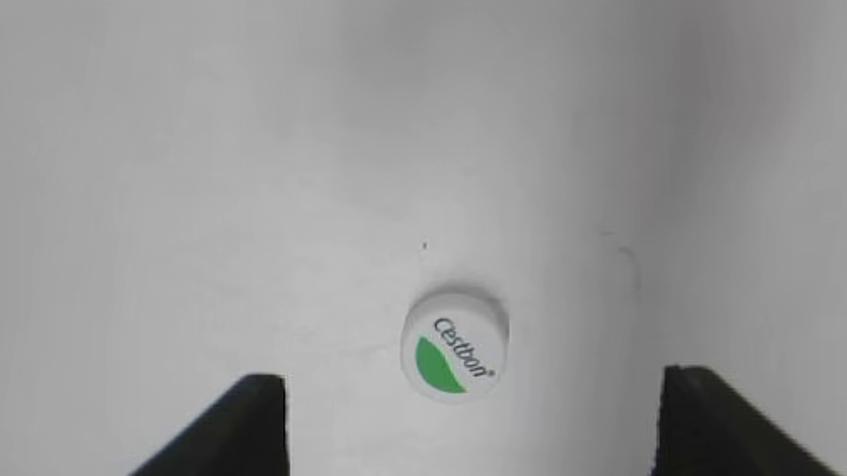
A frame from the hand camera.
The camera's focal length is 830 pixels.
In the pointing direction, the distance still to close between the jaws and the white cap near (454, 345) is 10 centimetres.
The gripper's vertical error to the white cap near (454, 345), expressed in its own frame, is 4 centimetres down.
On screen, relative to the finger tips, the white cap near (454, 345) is higher.
